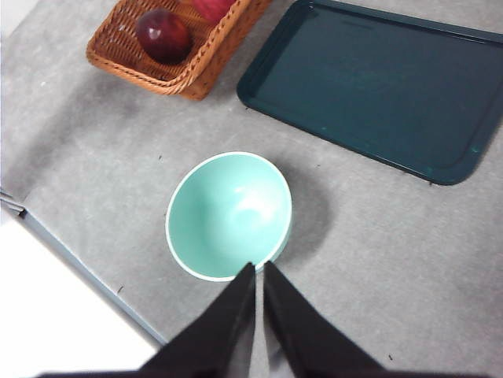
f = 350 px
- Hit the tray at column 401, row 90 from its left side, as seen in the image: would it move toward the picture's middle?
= no
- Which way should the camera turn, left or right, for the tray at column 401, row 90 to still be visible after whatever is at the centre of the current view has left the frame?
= right
